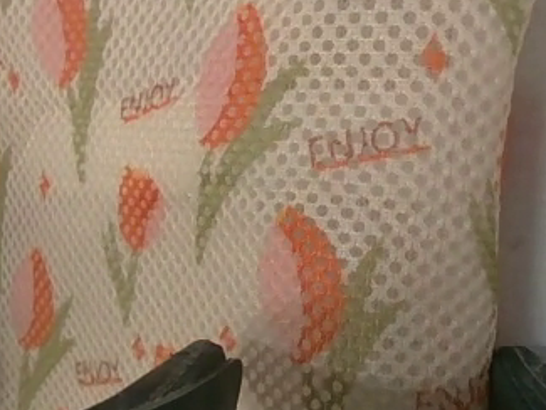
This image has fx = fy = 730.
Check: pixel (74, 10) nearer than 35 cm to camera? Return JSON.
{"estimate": true}
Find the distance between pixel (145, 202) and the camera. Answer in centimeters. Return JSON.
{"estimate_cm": 17.6}
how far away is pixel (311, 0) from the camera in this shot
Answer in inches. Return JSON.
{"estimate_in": 5.4}
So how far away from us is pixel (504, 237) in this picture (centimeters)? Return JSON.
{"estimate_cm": 14.4}
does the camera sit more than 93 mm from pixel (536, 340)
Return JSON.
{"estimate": true}
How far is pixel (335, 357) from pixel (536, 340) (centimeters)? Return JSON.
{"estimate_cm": 4.1}
